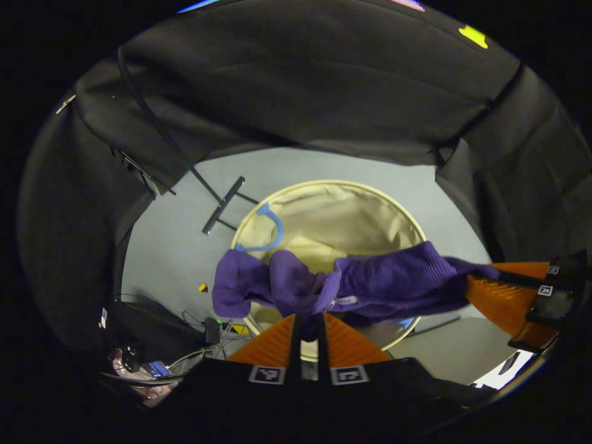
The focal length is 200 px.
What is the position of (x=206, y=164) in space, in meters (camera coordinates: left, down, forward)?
(0.513, -0.371, 0.996)

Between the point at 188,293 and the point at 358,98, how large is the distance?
1.21m

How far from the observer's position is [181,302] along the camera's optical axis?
2.711ft

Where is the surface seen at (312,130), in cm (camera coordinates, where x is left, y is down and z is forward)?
(-6.4, -43.0, 73.2)

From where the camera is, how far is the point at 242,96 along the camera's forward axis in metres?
0.54

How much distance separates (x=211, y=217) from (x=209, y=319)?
55.4 centimetres

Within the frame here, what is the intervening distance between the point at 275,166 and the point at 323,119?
1.211ft

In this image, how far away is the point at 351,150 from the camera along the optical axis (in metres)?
0.84

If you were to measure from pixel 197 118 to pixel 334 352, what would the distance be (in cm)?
88.9

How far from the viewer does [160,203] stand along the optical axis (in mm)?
979

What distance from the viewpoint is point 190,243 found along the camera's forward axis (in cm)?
90.4

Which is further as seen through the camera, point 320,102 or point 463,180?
point 463,180

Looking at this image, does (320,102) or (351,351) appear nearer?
(351,351)

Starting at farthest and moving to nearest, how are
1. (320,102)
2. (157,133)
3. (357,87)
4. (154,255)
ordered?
(154,255), (157,133), (320,102), (357,87)

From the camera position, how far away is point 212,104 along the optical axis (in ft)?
1.85

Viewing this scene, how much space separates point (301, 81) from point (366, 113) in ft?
0.91

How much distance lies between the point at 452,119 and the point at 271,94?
0.72 meters

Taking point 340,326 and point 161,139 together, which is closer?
point 340,326

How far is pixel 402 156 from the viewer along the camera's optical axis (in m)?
0.81

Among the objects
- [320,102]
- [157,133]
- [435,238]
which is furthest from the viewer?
[435,238]

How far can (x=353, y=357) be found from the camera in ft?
0.26

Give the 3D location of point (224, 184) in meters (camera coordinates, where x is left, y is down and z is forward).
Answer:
(0.369, -0.218, 0.956)

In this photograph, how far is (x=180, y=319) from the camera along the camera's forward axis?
2.492 feet
